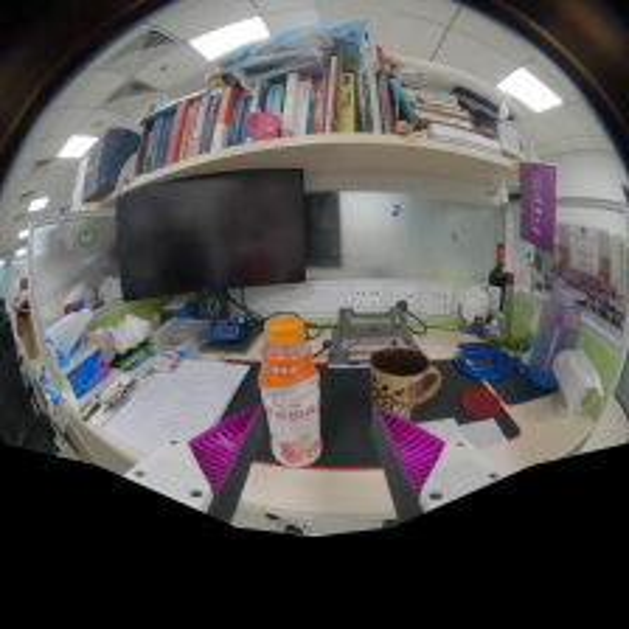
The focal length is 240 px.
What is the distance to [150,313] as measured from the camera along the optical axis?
2.419ft

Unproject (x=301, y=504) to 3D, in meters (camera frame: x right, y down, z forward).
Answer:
(-0.017, 0.230, 0.227)

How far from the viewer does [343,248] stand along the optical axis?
0.716 meters

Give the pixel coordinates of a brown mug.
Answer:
(405,380)

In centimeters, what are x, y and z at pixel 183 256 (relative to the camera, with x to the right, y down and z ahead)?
(-37.4, -15.9, 61.0)

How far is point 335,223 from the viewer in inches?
27.30

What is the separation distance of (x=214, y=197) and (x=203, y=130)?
212mm

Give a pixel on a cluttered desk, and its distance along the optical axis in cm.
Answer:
(332, 411), 39.6 cm

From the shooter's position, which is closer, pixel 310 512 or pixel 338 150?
pixel 310 512

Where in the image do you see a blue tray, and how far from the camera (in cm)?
[495,363], 44.6 cm

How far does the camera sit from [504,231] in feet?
1.962

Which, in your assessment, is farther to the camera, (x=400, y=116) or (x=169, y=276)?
(x=169, y=276)

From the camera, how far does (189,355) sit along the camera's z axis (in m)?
0.563

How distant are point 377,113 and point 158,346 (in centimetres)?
83.0

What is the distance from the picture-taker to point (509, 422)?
27.7cm

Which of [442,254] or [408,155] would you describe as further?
[442,254]

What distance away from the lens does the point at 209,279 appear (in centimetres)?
64.8

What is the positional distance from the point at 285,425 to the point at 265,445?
111 millimetres

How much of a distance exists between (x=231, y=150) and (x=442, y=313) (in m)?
0.763

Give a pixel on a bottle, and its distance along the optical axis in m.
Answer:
[290, 391], 0.238 m

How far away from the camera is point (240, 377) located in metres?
0.491
